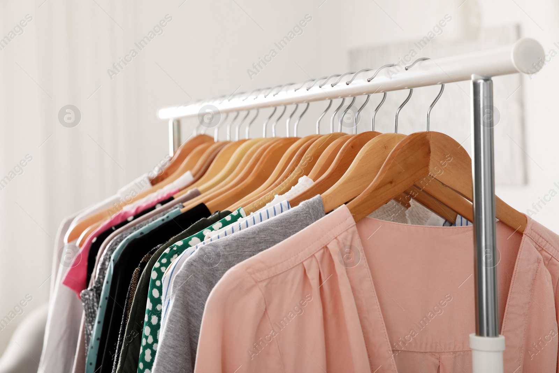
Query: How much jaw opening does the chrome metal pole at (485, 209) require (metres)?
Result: Probably around 0.026 m.
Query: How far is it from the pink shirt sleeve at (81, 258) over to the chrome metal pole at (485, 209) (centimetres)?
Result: About 78.0 cm.
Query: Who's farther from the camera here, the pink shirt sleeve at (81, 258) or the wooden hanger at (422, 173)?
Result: The pink shirt sleeve is further away.
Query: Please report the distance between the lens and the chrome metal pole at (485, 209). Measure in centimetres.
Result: 95.2 cm or so.
